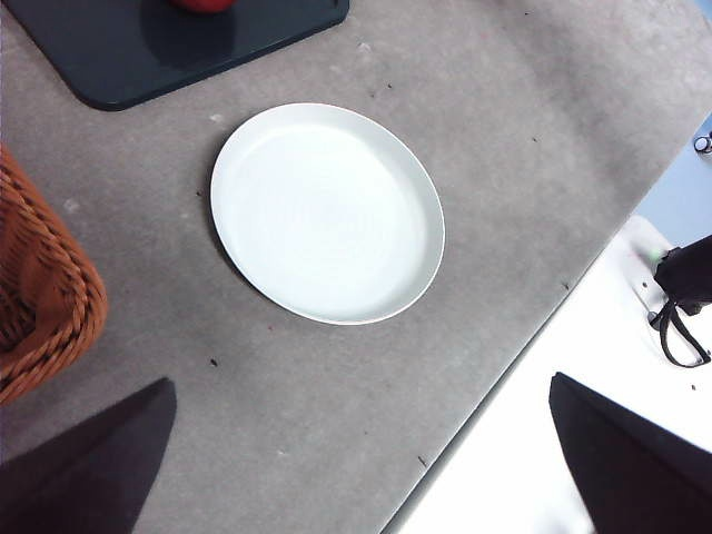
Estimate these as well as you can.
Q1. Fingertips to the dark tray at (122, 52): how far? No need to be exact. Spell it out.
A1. Thirty-seven centimetres.

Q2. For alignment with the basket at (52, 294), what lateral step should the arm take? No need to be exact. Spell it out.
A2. Sixteen centimetres to the left.

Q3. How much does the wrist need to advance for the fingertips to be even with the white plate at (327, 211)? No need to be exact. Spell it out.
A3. Twenty-eight centimetres.

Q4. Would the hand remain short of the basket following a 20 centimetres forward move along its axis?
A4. No.

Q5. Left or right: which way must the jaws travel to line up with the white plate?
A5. Left.

